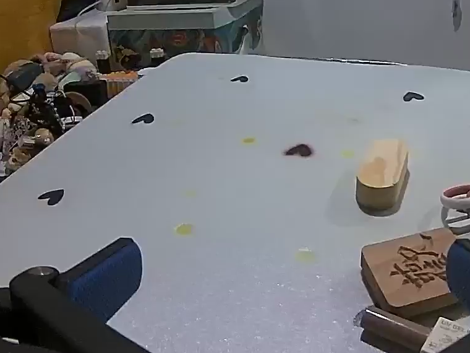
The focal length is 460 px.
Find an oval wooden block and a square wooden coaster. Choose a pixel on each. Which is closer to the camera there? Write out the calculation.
Oval wooden block: pixel (382, 173), depth: about 40.7 cm
Square wooden coaster: pixel (403, 271), depth: about 30.8 cm
Compare the depths: 30.8 < 40.7
Closer to the camera: square wooden coaster
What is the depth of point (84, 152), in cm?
51.4
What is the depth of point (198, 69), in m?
0.729
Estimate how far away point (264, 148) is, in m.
0.503
